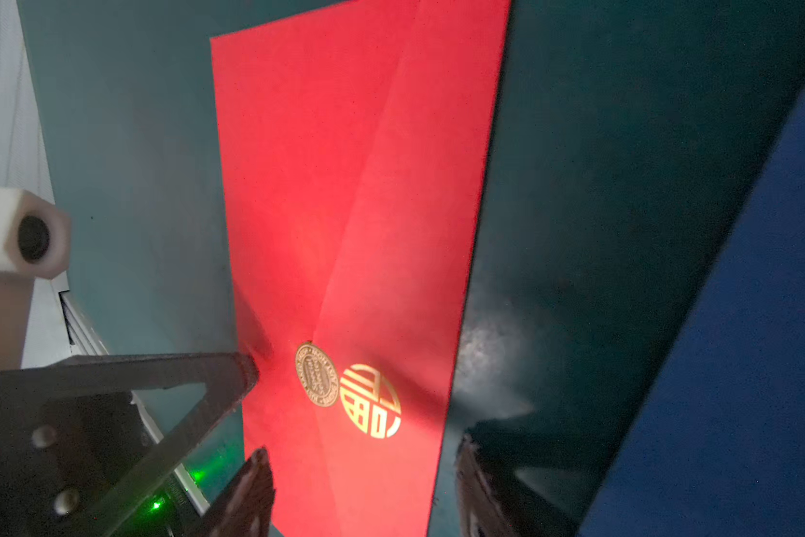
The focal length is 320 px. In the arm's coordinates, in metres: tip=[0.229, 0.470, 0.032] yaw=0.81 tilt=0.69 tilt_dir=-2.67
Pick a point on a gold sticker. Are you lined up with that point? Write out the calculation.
Gold sticker: at (315, 369)
Where the gripper would land if lowered vertically: (392, 435)
Error right in the image ≈ -0.034 m
Error up in the image ≈ 0.011 m
Image right, in the arm's axes = (cos(yaw), sin(yaw)) = (cos(0.81), sin(0.81)) = (0.689, 0.724)
Image up, in the arm's axes = (-sin(yaw), cos(yaw)) = (-0.724, 0.689)
Move = error right · image right + error up · image up = -0.034 · (0.689, 0.724) + 0.011 · (-0.724, 0.689) = (-0.031, -0.017) m
New position = tip + move = (0.229, 0.470) + (-0.031, -0.017) = (0.198, 0.453) m
Length of the move = √((-0.031)² + (-0.017)²) = 0.035 m
Lined up (within 0.02 m)? 0.035 ≥ 0.02, so no
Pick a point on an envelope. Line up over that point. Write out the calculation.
Envelope: at (354, 89)
Where the gripper would land if lowered vertically: (392, 435)
Error right in the image ≈ -0.012 m
Error up in the image ≈ 0.099 m
Image right, in the arm's axes = (cos(yaw), sin(yaw)) = (cos(0.81), sin(0.81)) = (0.689, 0.724)
Image up, in the arm's axes = (-sin(yaw), cos(yaw)) = (-0.724, 0.689)
Move = error right · image right + error up · image up = -0.012 · (0.689, 0.724) + 0.099 · (-0.724, 0.689) = (-0.080, 0.060) m
New position = tip + move = (0.229, 0.470) + (-0.080, 0.060) = (0.149, 0.530) m
Length of the move = √((-0.080)² + 0.060²) = 0.100 m
Lined up before moving (within 0.02 m)? 0.100 ≥ 0.02, so no
